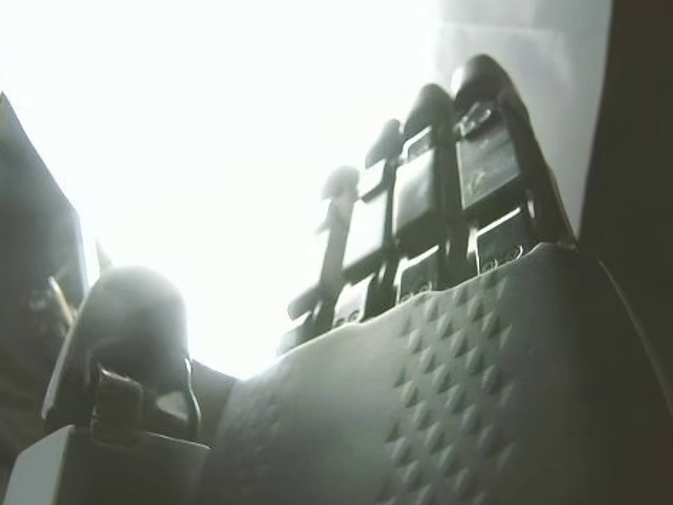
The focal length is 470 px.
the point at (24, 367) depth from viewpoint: 862 millimetres.
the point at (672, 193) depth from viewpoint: 284 millimetres.
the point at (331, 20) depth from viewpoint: 339 millimetres.
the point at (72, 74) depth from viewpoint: 484 millimetres.
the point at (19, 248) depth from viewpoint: 745 millimetres.
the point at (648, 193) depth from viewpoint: 292 millimetres.
